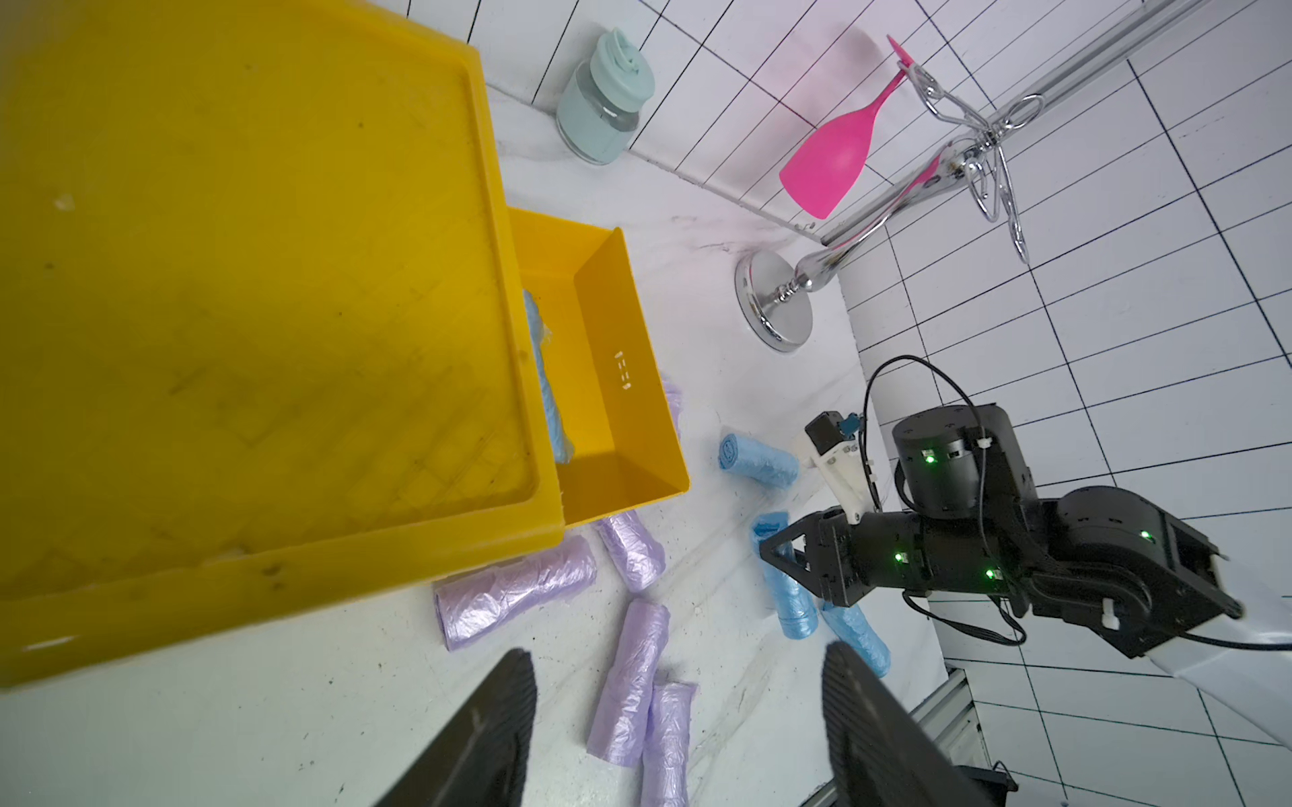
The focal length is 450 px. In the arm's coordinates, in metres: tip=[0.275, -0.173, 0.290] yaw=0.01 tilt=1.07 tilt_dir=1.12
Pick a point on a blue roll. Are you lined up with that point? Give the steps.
Blue roll: at (747, 458)
Going straight down, the gripper lands at: (401, 640)
Offset right in the image ~ 0.297 m
Offset up in the image ~ 0.164 m
Image right, in the arm's axes = (cos(yaw), sin(yaw)) = (cos(0.01), sin(0.01)) = (1.000, 0.010)
Image up, in the arm's axes = (-sin(yaw), cos(yaw)) = (-0.010, 1.000)
Move = offset right * image right + offset up * image up = 0.297 * (1.000, 0.010) + 0.164 * (-0.010, 1.000) = (0.295, 0.167) m
Goal = tip + move = (0.275, -0.173) + (0.295, 0.167) = (0.570, -0.006) m
Distance to move = sqrt(0.295**2 + 0.167**2) = 0.339 m
Lined up (within 0.02 m)? 0.339 >= 0.02, so no
